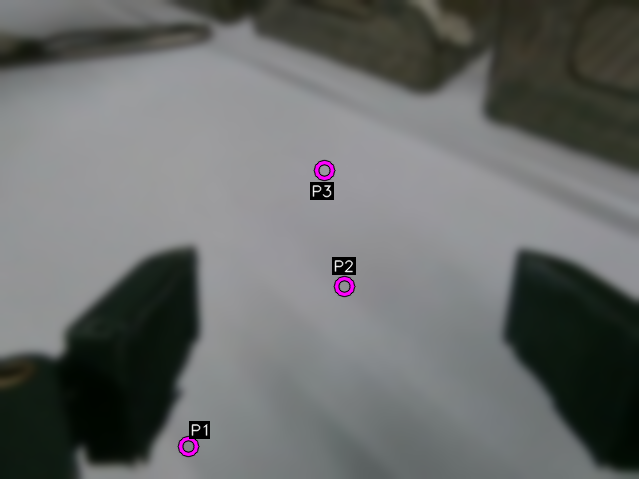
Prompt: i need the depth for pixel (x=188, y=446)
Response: ~12.9 cm

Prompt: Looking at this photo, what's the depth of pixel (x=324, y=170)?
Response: ~19.8 cm

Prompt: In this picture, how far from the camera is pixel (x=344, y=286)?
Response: ~15.7 cm

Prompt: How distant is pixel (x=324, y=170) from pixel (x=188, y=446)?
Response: ~12.3 cm

